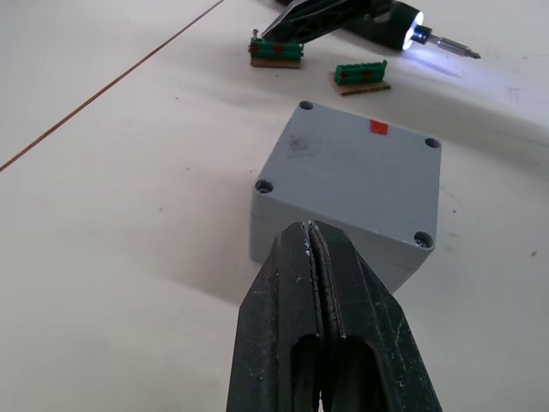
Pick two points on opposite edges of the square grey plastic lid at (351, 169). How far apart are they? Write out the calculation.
Real span ≈ 7.3 cm
Opposite edges: (275, 147), (438, 195)
Span in pixels = √((438 - 275)² + (195 - 147)²) = 170 px
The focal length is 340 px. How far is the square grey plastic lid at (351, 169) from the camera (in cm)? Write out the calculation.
Distance from the camera = focal length × real span / span in pixels = 340 × 7.3 / 170 = 14.6 cm
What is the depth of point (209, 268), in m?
0.180
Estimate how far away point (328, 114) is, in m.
0.180
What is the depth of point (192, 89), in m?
0.268
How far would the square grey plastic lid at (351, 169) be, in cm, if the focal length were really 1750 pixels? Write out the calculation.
Distance from the camera = focal length × real span / span in pixels = 1750 × 7.3 / 170 = 75.1 cm
